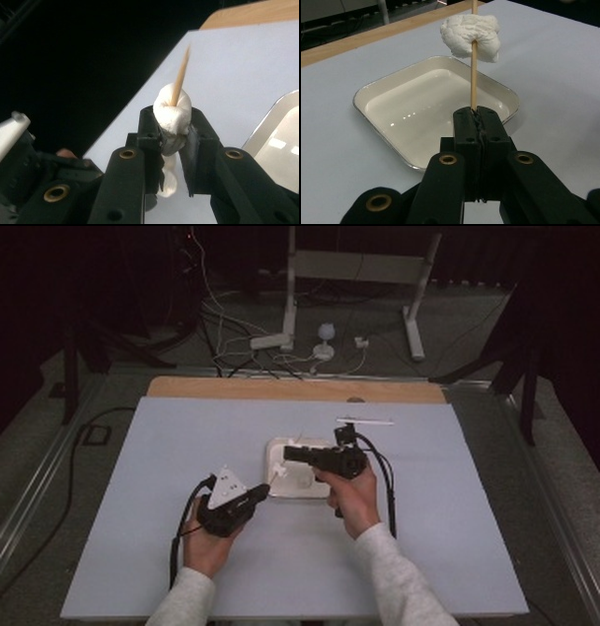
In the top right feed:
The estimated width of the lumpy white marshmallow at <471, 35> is 4.4 cm.
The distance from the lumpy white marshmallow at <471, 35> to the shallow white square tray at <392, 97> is 15.0 cm.
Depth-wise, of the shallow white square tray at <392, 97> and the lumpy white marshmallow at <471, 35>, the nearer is the lumpy white marshmallow.
